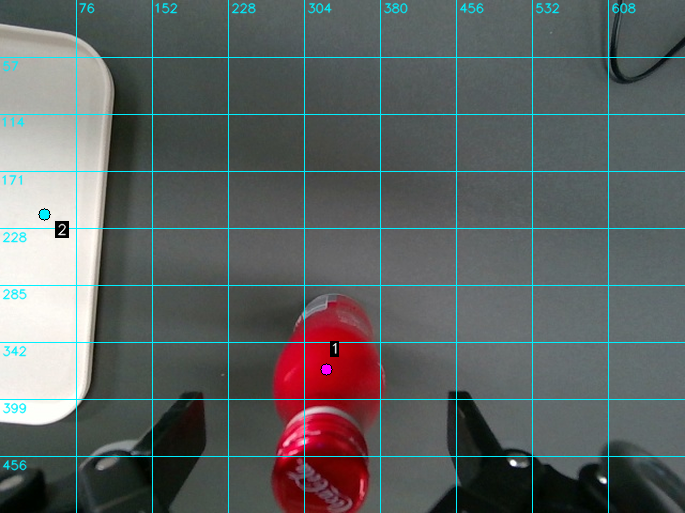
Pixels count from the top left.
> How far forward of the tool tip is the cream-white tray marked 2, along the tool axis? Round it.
13 centimetres ahead.
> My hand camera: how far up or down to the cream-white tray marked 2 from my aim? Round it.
It's 7 centimetres up.
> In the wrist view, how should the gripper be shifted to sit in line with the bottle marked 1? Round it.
0 centimetres right and 1 centimetre up should do it.
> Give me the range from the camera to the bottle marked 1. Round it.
That's 16 centimetres.
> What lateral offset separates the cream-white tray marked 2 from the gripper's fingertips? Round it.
20 centimetres left, roughly.
